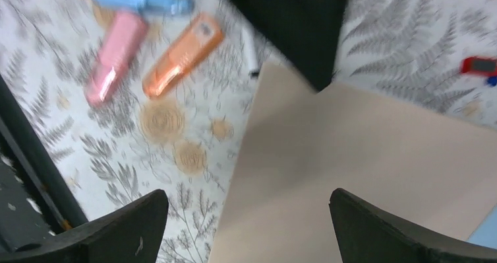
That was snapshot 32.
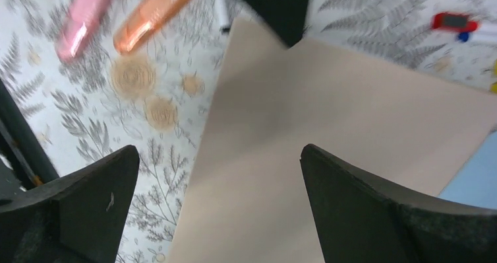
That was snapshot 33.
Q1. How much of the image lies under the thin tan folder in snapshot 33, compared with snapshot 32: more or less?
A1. more

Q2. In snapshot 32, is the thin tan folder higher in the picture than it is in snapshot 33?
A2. no

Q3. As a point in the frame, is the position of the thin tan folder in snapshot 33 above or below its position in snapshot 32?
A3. above

